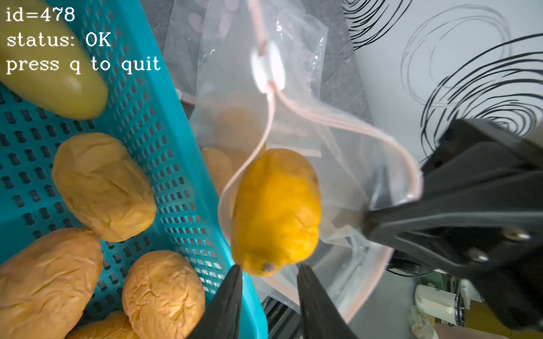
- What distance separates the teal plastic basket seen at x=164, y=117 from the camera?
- 13.1 cm.
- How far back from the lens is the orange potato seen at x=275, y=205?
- 10.7 cm.
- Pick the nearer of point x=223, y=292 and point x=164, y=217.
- Point x=223, y=292.
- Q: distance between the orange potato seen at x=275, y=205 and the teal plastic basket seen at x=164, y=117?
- 9.6 cm.
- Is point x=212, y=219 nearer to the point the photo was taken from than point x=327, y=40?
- Yes.
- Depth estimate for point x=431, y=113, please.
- 51.6 cm.
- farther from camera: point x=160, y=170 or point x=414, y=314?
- Point x=414, y=314.
